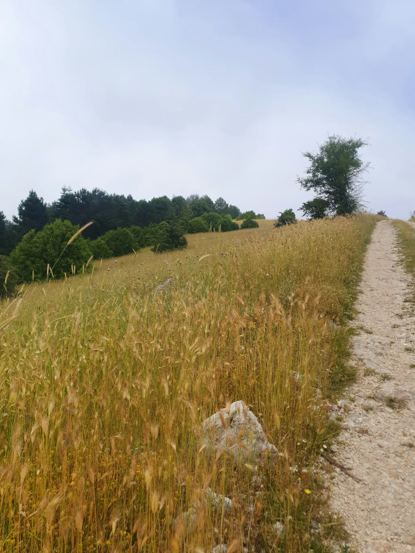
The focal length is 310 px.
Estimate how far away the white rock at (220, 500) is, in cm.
160.1
